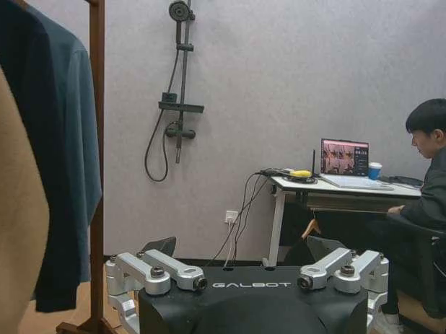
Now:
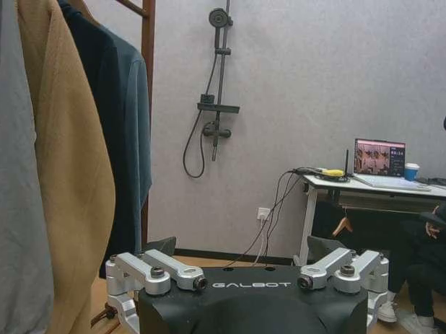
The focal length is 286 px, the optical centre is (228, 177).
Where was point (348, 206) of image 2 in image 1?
[315, 208]
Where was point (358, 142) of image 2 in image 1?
[324, 142]
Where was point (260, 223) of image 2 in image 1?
[228, 227]
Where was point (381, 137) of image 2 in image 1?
[345, 137]
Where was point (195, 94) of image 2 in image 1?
[156, 92]
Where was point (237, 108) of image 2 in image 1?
[202, 107]
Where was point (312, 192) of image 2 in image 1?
[280, 194]
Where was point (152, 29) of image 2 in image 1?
[102, 18]
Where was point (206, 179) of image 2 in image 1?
[169, 183]
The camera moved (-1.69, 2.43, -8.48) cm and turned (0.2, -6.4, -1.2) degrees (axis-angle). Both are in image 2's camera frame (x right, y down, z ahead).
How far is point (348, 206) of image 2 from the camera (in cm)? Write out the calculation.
Match in image 1: (315, 208)
Lens distortion: small
Without the rotation = (315, 208) rotated by (-0.2, 6.4, 1.2) degrees = (351, 213)
Disparity in y = 213 - 206 = 7 px, too small to triangulate
Estimated depth: about 155.8 cm
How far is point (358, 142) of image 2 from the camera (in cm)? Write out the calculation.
Match in image 1: (324, 142)
Lens distortion: small
Without the rotation = (324, 142) rotated by (-0.2, 6.4, 1.2) degrees = (362, 144)
Disparity in x = 362 - 358 = 4 px, too small to triangulate
Estimated depth: about 180.7 cm
